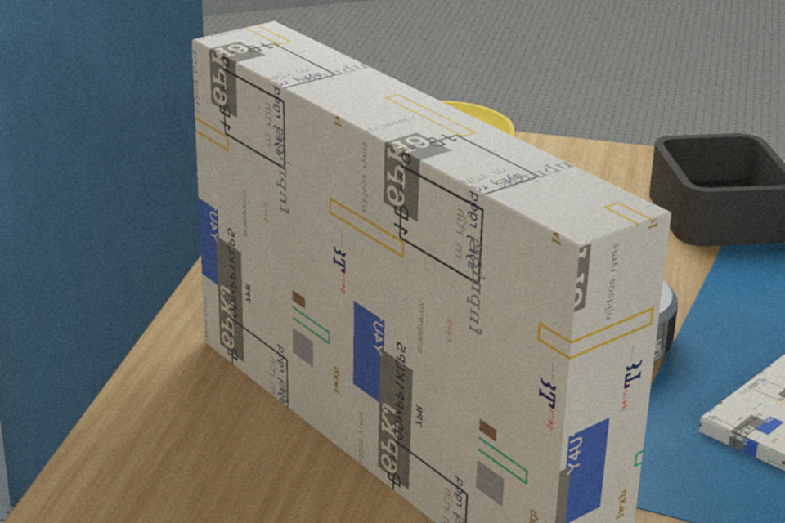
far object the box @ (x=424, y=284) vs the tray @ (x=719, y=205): The tray
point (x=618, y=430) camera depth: 0.721 m
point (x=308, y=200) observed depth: 0.813 m
